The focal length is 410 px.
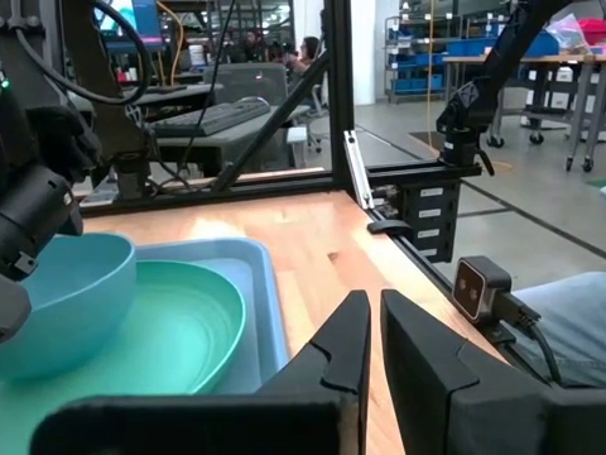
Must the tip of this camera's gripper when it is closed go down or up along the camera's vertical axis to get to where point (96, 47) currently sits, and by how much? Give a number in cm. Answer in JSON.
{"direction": "up", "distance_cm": 24.6}

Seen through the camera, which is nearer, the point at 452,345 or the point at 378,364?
the point at 452,345

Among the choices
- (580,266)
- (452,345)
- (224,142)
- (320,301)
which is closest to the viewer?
(452,345)

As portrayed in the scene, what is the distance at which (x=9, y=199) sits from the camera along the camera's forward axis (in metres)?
0.244

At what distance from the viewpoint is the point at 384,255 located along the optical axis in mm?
504

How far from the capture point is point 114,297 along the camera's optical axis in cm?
29.0

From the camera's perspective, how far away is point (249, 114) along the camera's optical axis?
1183mm

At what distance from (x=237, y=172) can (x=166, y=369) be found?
44.9 cm

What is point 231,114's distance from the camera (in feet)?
3.625

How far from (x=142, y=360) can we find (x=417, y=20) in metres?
5.759

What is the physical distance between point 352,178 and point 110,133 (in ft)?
1.279

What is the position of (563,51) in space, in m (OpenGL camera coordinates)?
(2.275, 1.540, -3.399)

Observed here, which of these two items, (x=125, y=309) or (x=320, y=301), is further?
(x=320, y=301)

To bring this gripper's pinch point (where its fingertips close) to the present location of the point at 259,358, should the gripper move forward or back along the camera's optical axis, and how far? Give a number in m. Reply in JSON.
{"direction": "forward", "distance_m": 0.226}

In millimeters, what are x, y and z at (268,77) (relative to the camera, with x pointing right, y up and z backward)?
(-187, 825, -2277)

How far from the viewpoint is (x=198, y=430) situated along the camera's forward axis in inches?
1.45

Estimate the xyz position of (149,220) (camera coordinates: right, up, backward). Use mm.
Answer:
(-243, 11, -668)

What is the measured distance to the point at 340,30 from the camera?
662mm

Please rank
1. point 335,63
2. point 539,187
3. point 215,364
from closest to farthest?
point 215,364, point 335,63, point 539,187

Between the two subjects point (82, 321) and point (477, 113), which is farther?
point (477, 113)

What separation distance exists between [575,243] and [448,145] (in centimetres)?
190.1

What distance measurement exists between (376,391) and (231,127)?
0.890 m

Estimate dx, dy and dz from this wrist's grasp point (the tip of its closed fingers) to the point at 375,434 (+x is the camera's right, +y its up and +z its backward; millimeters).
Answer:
(30, -115, -153)

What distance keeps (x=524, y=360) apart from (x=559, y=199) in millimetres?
3031

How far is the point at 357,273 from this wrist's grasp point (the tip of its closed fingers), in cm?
36.2

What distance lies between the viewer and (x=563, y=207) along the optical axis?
2662 millimetres

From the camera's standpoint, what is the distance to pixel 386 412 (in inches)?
10.91
